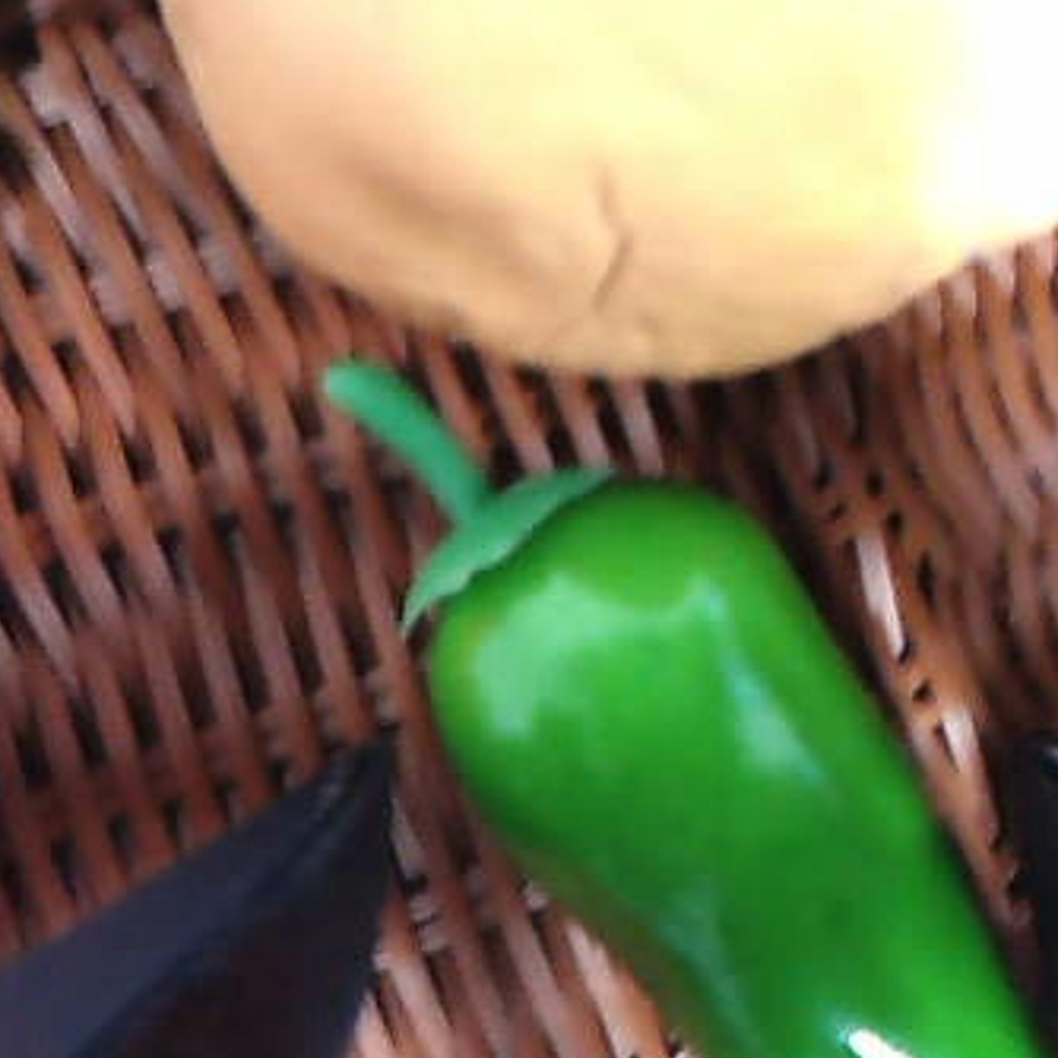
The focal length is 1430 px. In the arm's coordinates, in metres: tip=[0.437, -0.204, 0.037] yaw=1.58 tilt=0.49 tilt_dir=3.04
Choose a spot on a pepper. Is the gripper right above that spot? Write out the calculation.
Pepper: pixel (733, 856)
Spot straight below the gripper: (707, 786)
Error right in the picture ≈ 0.001 m
Error up in the picture ≈ -0.004 m
Picture right, in the arm's axes = (cos(yaw), sin(yaw)) = (cos(1.58), sin(1.58)) = (-0.009, 1.000)
Picture up, in the arm's axes = (-sin(yaw), cos(yaw)) = (-1.000, -0.009)
Move = error right · picture right + error up · picture up = 0.001 · (-0.009, 1.000) + (-0.004) · (-1.000, -0.009) = (0.004, 0.001) m
Target = tip + move = (0.437, -0.204) + (0.004, 0.001) = (0.441, -0.203) m
Distance to move = √(0.004² + 0.001²) = 0.004 m
Lined up (within 0.02 m)? 0.004 < 0.02, so yes
